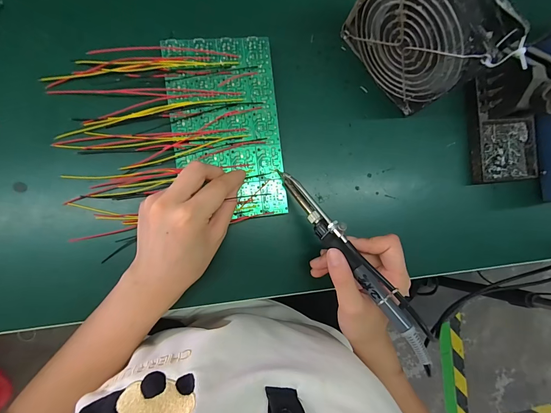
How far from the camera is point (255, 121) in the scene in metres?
0.306

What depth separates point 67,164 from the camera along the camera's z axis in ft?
0.959

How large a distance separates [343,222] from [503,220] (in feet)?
0.693

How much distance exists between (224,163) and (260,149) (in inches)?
1.51

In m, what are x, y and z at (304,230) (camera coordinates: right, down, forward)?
(0.032, 0.026, 0.322)

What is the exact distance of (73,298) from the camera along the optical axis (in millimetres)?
288

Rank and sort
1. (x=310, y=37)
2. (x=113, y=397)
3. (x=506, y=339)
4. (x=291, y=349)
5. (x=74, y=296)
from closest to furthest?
(x=113, y=397)
(x=291, y=349)
(x=74, y=296)
(x=310, y=37)
(x=506, y=339)

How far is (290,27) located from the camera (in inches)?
12.98

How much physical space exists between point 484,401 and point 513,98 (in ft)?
4.498

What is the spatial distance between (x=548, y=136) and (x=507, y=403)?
135.9 cm

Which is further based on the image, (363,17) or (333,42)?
(333,42)

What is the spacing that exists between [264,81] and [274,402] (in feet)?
0.909

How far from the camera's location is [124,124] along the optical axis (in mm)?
298

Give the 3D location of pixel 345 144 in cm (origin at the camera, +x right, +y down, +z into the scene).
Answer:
(7.7, -6.7, 33.4)

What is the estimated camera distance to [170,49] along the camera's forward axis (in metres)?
0.298

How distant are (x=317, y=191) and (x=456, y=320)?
117.6cm

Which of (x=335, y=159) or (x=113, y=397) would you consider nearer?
(x=113, y=397)

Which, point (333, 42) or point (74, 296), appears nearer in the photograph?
point (74, 296)

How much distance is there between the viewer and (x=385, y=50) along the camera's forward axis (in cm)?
30.2

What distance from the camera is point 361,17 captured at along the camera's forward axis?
29.7cm

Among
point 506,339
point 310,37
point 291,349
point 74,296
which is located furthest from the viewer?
point 506,339

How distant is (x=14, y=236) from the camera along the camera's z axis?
0.937 feet

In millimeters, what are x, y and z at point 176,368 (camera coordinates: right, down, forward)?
(-68, 112, 204)
